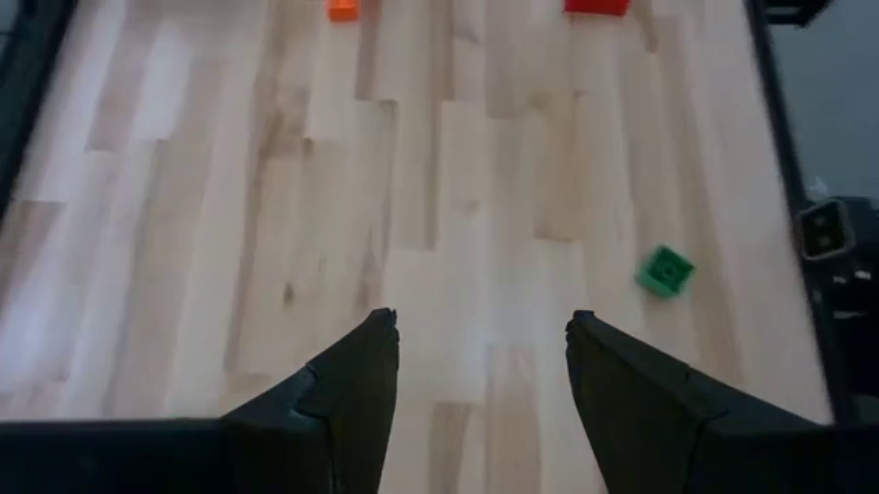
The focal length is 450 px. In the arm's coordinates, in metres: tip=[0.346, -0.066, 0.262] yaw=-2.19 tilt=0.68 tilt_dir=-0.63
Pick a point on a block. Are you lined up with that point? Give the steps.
Block: at (666, 269)
Going straight down, the gripper lands at: (456, 383)
Offset right in the picture: about 0.176 m
Offset up in the picture: about 0.089 m
Picture right, in the arm's axes = (cos(yaw), sin(yaw)) = (cos(-2.19), sin(-2.19)) = (-0.580, -0.814)
Picture up, in the arm's axes = (-sin(yaw), cos(yaw)) = (0.814, -0.580)
Move = offset right * picture right + offset up * picture up = 0.176 * (-0.580, -0.814) + 0.089 * (0.814, -0.580) = (-0.030, -0.195) m
Goal = tip + move = (0.346, -0.066) + (-0.030, -0.195) = (0.316, -0.261) m
Distance to move = sqrt((-0.030)^2 + (-0.195)^2) = 0.197 m
Lined up (within 0.02 m)? 0.197 >= 0.02, so no
